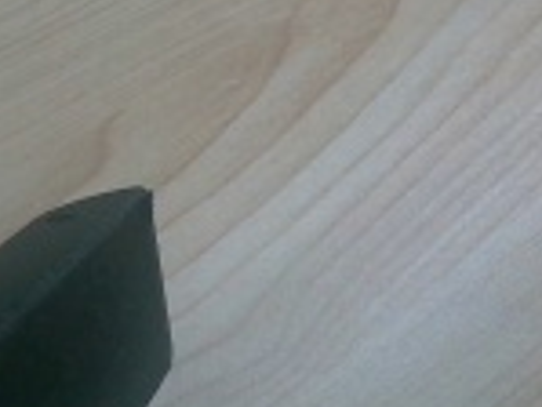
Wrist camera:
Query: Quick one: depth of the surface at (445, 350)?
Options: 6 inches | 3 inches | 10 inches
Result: 6 inches
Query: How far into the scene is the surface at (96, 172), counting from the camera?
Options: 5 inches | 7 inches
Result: 7 inches
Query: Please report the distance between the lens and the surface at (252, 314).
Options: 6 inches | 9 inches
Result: 6 inches
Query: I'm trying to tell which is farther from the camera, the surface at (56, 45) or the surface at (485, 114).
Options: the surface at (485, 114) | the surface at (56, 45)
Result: the surface at (56, 45)
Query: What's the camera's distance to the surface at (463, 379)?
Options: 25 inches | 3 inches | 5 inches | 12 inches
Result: 5 inches
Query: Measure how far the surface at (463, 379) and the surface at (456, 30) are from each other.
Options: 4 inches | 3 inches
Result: 4 inches
